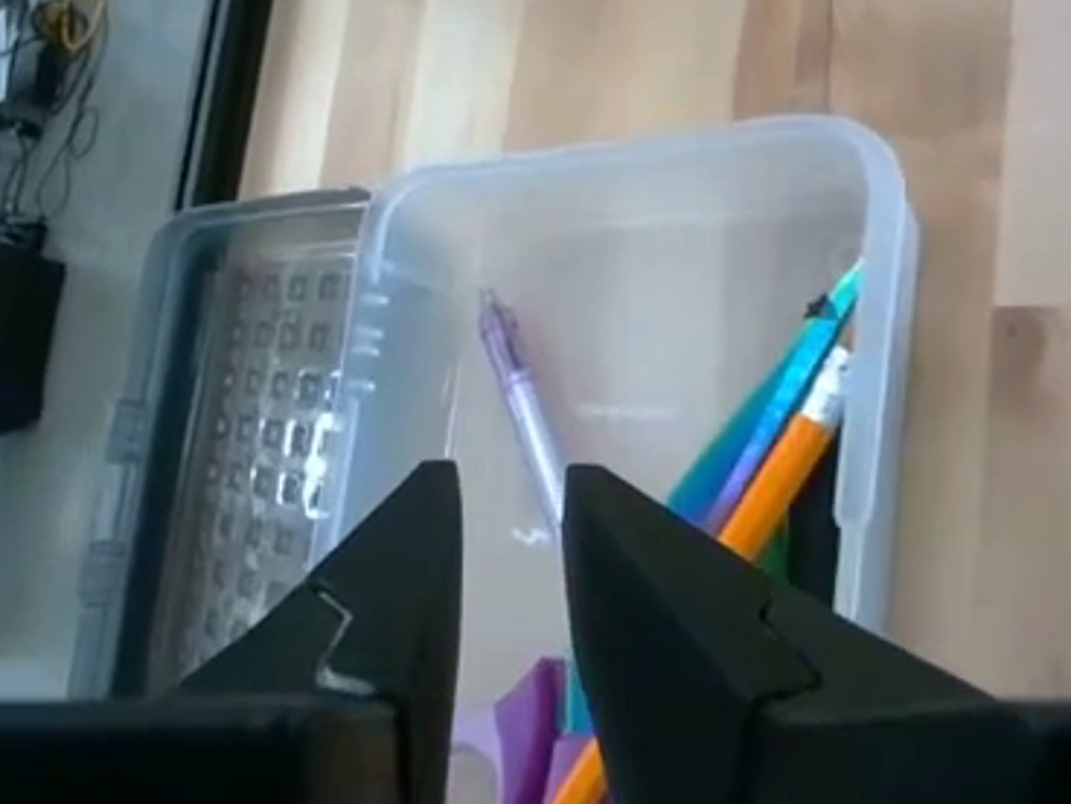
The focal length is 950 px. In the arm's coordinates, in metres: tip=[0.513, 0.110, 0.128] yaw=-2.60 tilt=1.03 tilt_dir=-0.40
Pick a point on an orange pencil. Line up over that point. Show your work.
Orange pencil: pixel (813, 426)
Where the gripper would land: (877, 601)
Offset right in the image ≈ 0.003 m
Offset up in the image ≈ 0.028 m
Image right, in the arm's axes = (cos(yaw), sin(yaw)) = (cos(-2.60), sin(-2.60)) = (-0.857, -0.516)
Image up, in the arm's axes = (-sin(yaw), cos(yaw)) = (0.516, -0.857)
Move = offset right × image right + offset up × image up = 0.003 × (-0.857, -0.516) + 0.028 × (0.516, -0.857) = (0.012, -0.026) m
Goal = tip + move = (0.513, 0.110) + (0.012, -0.026) = (0.525, 0.084) m
Distance to move = √(0.012² + (-0.026)²) = 0.029 m
Lined up before moving (within 0.02 m)? 0.029 ≥ 0.02, so no
